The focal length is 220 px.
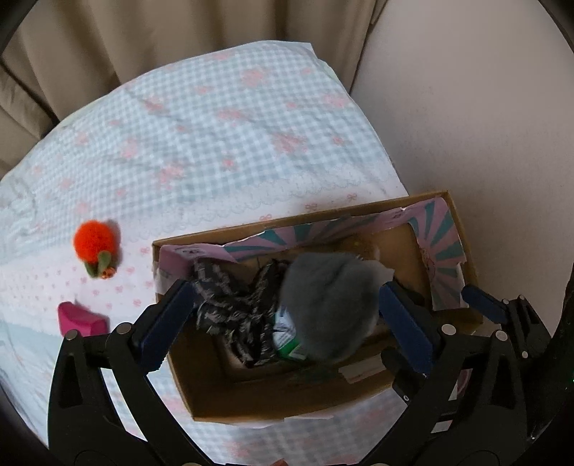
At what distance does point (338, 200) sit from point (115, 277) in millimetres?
370

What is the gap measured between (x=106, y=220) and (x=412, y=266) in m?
0.50

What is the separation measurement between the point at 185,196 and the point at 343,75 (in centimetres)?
57.5

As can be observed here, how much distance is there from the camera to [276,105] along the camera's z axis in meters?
0.36

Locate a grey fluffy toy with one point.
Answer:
[323,298]

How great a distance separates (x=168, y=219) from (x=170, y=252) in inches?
4.96

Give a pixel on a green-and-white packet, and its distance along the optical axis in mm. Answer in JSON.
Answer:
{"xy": [287, 337], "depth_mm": 207}

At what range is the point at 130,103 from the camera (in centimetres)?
33.6

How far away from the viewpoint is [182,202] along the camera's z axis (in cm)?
30.5

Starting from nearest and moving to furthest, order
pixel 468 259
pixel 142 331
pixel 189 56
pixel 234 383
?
1. pixel 142 331
2. pixel 468 259
3. pixel 234 383
4. pixel 189 56

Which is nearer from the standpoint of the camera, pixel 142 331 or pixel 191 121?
pixel 142 331

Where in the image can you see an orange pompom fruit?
(94, 244)

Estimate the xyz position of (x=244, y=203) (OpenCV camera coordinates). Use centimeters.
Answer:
(-6.1, -2.9, 31.1)

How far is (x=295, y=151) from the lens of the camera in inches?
13.22

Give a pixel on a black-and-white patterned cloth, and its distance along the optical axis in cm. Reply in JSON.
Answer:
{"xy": [230, 305], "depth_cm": 20.7}

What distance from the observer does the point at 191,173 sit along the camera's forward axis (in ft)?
1.05

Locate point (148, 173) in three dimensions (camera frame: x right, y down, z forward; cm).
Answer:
(-23.4, -8.4, 31.5)

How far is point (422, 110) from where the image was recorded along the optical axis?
371 millimetres

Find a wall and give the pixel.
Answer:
(484,125)

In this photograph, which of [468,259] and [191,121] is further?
[191,121]

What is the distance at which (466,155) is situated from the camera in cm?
30.1

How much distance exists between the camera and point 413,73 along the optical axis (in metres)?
0.34

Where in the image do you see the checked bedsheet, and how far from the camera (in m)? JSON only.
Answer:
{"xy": [222, 118], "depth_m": 0.348}
